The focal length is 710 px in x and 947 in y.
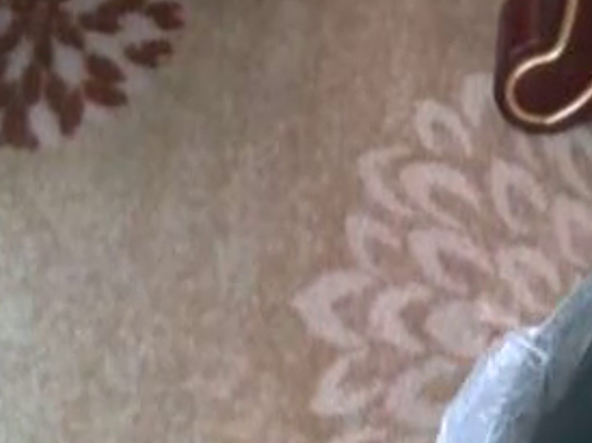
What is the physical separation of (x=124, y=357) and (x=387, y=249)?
208 millimetres

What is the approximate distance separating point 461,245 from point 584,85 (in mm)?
148

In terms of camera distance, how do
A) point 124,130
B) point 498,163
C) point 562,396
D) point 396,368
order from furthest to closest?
point 124,130 → point 498,163 → point 396,368 → point 562,396

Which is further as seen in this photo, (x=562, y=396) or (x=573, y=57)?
(x=573, y=57)

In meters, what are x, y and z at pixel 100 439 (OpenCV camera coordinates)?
(-0.134, 0.115, 0.513)

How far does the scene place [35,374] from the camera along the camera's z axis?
542mm

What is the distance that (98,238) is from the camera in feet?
1.949

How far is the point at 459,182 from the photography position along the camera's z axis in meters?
0.585

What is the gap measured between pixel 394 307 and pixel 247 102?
0.208 m

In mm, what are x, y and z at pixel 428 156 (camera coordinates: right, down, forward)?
(115, -42, 604)

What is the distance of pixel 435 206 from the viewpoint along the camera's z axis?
577 millimetres

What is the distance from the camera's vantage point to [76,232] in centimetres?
60.0

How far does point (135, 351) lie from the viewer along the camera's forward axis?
0.541m

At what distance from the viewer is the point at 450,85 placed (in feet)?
2.086

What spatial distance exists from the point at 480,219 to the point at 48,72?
41.0 cm

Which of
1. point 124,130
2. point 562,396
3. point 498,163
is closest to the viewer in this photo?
point 562,396

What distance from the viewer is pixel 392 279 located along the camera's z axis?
0.550 m

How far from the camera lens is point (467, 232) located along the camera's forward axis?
0.559 m

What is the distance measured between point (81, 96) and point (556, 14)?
1.380 feet

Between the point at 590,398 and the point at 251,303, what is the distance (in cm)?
36.6

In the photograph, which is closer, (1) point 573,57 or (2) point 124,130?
(1) point 573,57

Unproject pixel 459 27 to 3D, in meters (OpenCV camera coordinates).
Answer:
(0.156, -0.139, 0.669)
